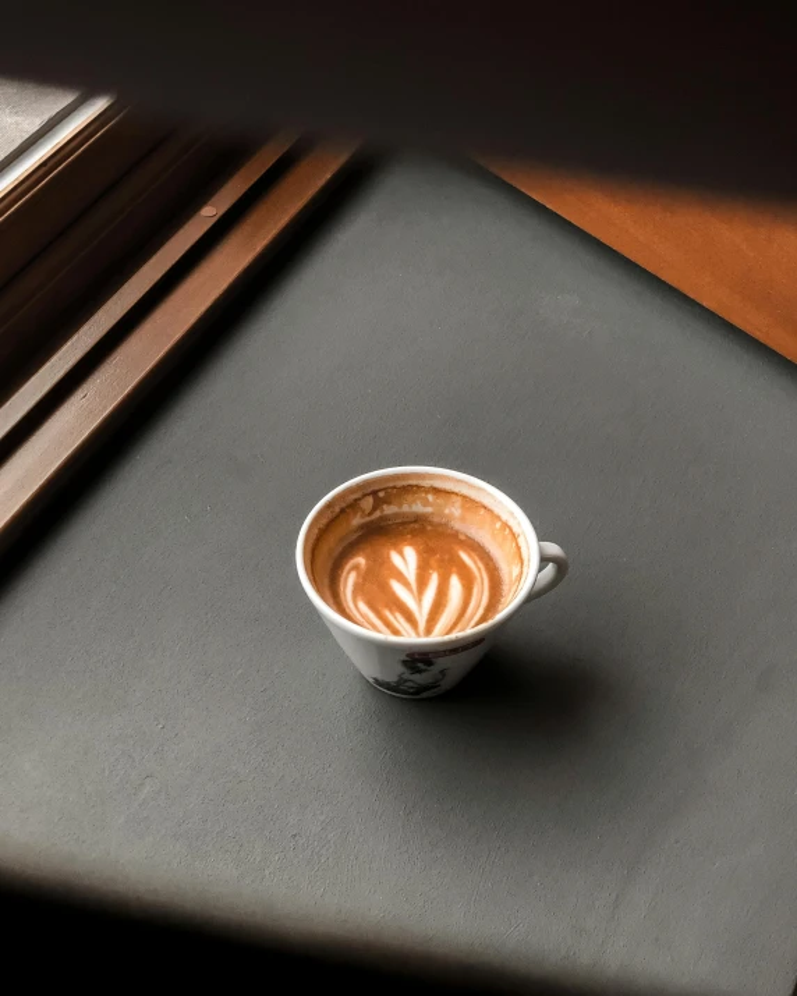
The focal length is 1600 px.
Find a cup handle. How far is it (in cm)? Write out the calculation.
Location: (549, 570)
Endpoints: (532, 601), (559, 546)
Size in the image = sqrt((559 - 532)**2 + (601 - 546)**2) = 61 px
Real size ~ 2.3 cm
Distance = focal length * real size / size in the image = 1600 * 2.3 / 61 = 60.3 cm
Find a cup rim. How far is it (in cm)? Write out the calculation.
Location: (418, 641)
Endpoints: (298, 566), (538, 560)
Size in the image = sqrt((538 - 298)**2 + (566 - 560)**2) = 240 px
Real size ~ 8.6 cm
Distance = focal length * real size / size in the image = 1600 * 8.6 / 240 = 57.3 cm
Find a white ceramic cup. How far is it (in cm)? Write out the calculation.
Location: (429, 651)
Endpoints: (351, 659), (521, 511)
Size in the image = sqrt((521 - 351)**2 + (659 - 511)**2) = 225 px
Real size ~ 8.3 cm
Distance = focal length * real size / size in the image = 1600 * 8.3 / 225 = 59.0 cm
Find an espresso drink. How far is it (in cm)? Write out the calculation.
Location: (415, 562)
Endpoints: (312, 559), (521, 564)
Size in the image = sqrt((521 - 312)**2 + (564 - 559)**2) = 209 px
Real size ~ 8.0 cm
Distance = focal length * real size / size in the image = 1600 * 8.0 / 209 = 61.2 cm
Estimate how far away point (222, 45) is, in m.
0.26
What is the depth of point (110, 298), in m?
0.77
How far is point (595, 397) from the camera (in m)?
0.75
